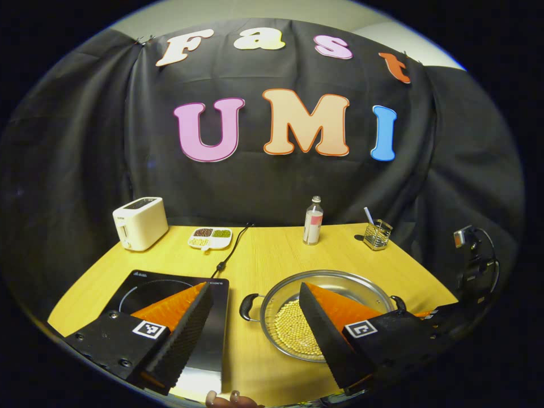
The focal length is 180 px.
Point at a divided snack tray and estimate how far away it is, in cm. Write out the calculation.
Location: (210, 238)
Endpoints: (188, 238), (232, 238)
Span in the image = 232 - 188 = 44 px
Physical span ≈ 16.1 cm
Depth = focal length · physical span / span in the image = 180 · 16.1 / 44 = 65.9 cm
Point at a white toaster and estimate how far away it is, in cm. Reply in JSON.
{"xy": [140, 223], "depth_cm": 51.2}
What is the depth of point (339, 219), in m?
0.740
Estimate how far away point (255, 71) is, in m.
0.514
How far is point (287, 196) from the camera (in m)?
0.722
